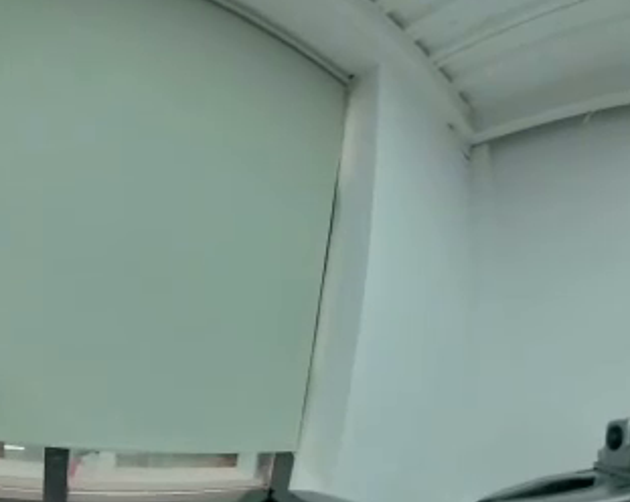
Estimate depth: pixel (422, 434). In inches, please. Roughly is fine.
The depth is 51 inches.

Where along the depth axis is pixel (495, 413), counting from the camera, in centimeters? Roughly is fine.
The camera is 148 centimeters from pixel (495, 413).

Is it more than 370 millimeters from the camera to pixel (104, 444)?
Yes

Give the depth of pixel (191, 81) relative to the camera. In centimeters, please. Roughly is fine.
112 centimeters or so.

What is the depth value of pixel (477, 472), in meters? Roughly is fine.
About 1.37 meters from the camera.

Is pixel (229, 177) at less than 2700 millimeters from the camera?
Yes

